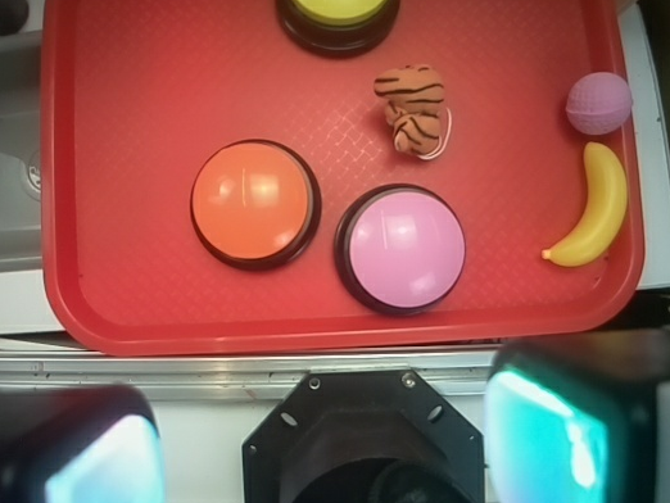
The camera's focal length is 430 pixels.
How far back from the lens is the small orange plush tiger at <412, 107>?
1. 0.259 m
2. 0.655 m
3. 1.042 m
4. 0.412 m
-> 1. 0.259 m
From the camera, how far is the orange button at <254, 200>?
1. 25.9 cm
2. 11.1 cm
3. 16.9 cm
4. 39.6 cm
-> 1. 25.9 cm
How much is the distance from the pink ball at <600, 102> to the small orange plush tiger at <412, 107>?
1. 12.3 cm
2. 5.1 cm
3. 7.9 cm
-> 1. 12.3 cm
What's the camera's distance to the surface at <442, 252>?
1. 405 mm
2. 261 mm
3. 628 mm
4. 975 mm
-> 2. 261 mm
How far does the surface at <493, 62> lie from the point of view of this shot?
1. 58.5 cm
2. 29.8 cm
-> 2. 29.8 cm
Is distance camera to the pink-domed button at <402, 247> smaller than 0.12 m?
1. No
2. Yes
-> 1. No
